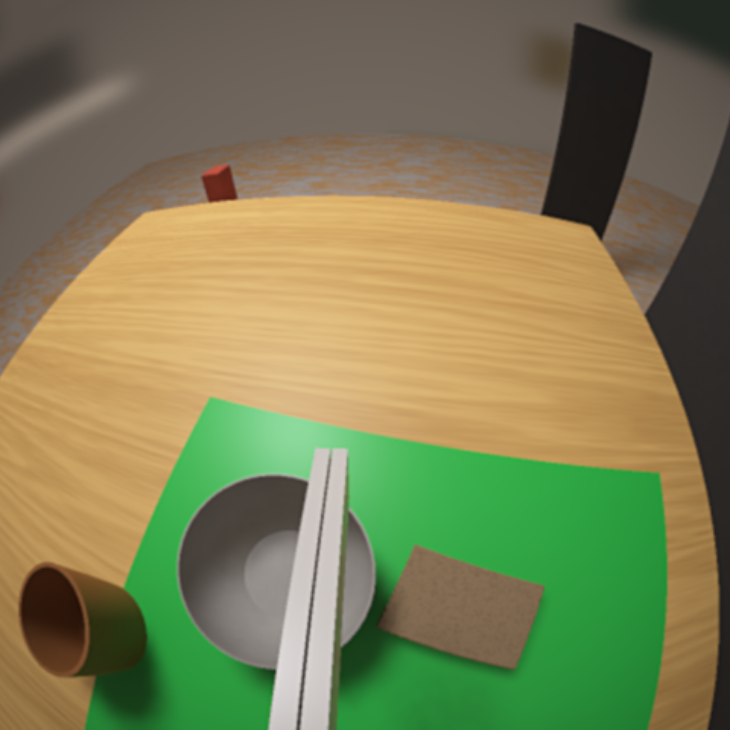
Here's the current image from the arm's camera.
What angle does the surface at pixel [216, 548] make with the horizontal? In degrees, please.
~57 deg
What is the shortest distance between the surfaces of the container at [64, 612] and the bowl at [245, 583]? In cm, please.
~6.6 centimeters
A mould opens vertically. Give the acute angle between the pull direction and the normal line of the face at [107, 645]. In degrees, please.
~89 deg
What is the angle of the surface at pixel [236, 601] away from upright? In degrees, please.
~47 deg
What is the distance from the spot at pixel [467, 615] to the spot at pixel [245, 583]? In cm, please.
~15.1 centimeters
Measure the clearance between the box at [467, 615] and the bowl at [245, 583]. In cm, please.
~1.7 centimeters
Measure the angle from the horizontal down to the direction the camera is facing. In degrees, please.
~51 deg
